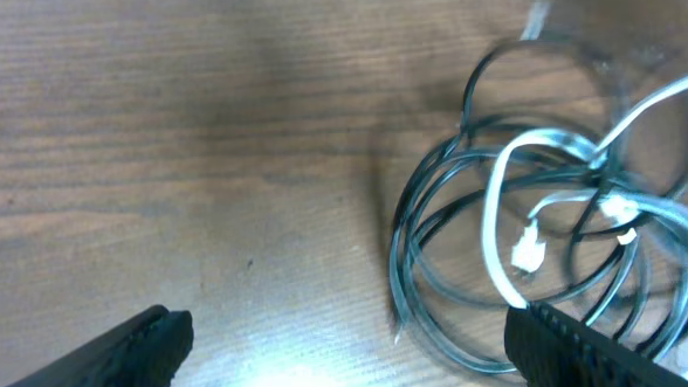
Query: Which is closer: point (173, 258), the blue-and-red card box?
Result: Not in the image.
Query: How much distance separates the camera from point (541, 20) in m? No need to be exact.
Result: 0.33
